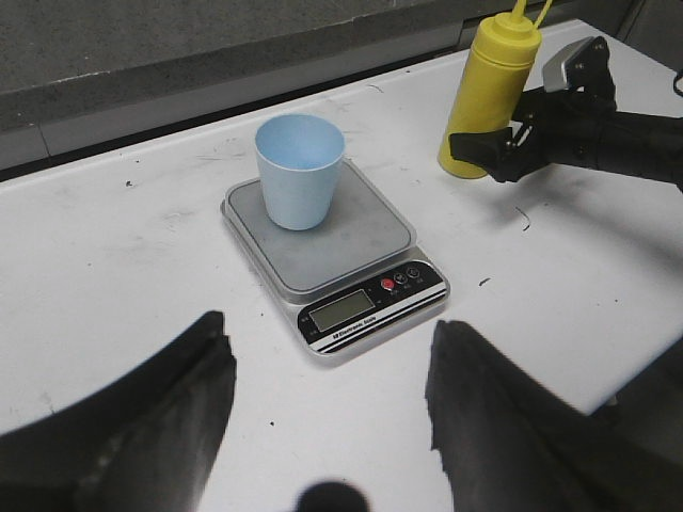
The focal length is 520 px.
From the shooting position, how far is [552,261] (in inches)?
20.82

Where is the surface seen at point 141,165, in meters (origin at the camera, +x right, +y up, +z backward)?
(-0.217, 0.072, -0.569)

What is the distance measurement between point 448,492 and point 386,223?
9.04 inches

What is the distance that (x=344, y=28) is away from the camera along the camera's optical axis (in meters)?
0.65

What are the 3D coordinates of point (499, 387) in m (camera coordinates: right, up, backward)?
(0.026, -0.026, -0.087)

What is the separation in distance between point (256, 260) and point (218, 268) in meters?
0.04

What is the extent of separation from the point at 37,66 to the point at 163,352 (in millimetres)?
521

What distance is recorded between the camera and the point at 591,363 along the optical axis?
1.477 feet

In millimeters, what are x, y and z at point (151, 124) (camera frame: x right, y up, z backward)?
(-217, 123, -596)

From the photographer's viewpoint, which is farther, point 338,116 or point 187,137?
point 338,116

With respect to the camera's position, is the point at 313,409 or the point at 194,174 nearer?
the point at 313,409

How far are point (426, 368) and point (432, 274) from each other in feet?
0.28

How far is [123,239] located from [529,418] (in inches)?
18.91

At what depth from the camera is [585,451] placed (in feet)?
0.23

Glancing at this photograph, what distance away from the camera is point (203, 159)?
58.7 cm

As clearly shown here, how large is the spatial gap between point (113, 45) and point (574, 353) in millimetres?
540

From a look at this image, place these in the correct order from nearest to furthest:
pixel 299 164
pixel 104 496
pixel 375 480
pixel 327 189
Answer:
pixel 104 496 → pixel 375 480 → pixel 327 189 → pixel 299 164

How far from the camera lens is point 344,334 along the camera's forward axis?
1.392ft

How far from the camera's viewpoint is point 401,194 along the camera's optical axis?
579 millimetres

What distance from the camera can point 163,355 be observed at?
0.309 ft

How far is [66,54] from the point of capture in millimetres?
529

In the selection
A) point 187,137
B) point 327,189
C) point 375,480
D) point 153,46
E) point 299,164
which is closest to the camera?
point 375,480

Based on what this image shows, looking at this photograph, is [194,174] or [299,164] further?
[194,174]
